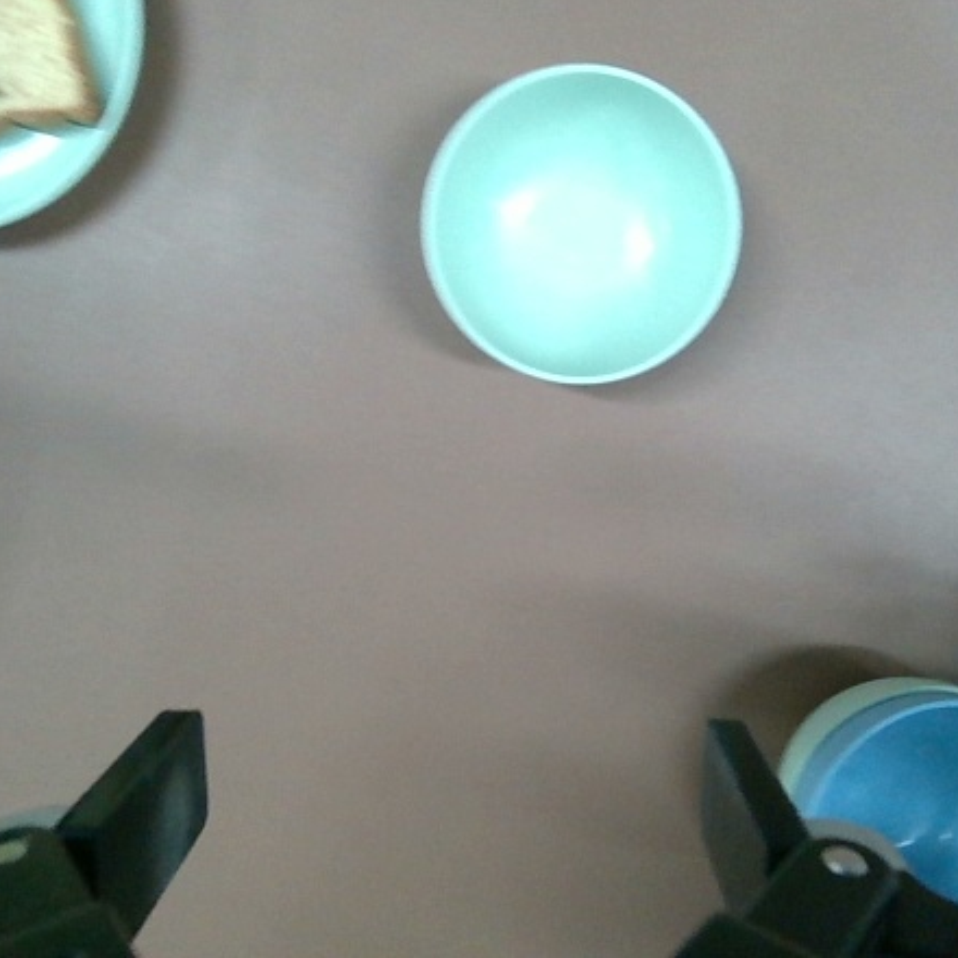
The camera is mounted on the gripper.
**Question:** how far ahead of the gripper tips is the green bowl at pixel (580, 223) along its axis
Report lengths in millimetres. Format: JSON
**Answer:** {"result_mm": 254}

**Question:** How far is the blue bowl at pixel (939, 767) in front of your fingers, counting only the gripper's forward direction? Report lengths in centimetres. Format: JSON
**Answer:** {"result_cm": 25.4}

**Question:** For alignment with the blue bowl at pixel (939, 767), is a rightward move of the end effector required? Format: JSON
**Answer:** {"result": true}

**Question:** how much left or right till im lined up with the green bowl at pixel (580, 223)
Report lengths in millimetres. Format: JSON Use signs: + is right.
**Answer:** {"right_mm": 45}

